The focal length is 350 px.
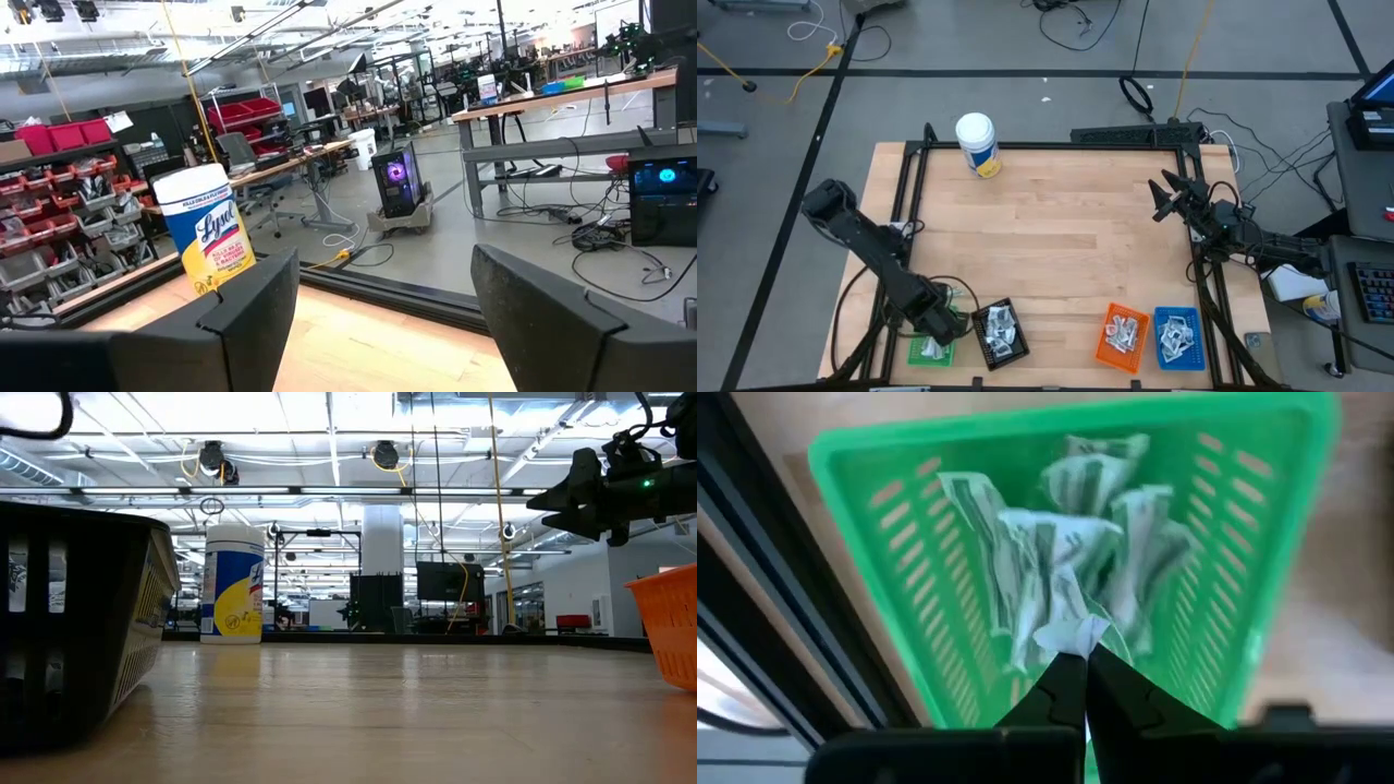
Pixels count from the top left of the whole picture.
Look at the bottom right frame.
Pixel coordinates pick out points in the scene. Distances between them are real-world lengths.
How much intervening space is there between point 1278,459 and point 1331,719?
0.197 meters

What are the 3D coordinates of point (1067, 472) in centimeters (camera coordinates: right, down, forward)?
(0.6, -3.8, 11.3)

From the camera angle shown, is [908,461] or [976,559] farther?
[976,559]

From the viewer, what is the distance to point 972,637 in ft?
0.513

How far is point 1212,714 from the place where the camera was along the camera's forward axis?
0.131 meters

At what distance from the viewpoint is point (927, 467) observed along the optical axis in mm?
116

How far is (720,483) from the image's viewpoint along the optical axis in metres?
0.121

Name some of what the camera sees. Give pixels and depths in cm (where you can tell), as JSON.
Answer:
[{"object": "green tray", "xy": [861, 480], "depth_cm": 8.8}, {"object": "packet", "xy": [1072, 634]}]

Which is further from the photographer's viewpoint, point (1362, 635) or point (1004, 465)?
point (1362, 635)

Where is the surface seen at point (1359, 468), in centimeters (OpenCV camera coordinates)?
(10.8, -4.3, 12.2)

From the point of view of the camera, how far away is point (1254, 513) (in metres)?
0.090

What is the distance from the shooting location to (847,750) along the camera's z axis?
35mm

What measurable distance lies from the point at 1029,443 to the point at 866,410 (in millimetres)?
58

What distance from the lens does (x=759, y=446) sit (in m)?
0.131

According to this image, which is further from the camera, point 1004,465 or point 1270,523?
point 1004,465

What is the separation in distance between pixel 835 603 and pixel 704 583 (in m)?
0.054

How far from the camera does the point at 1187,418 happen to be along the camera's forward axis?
0.223ft

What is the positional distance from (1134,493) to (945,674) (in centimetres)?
9.5
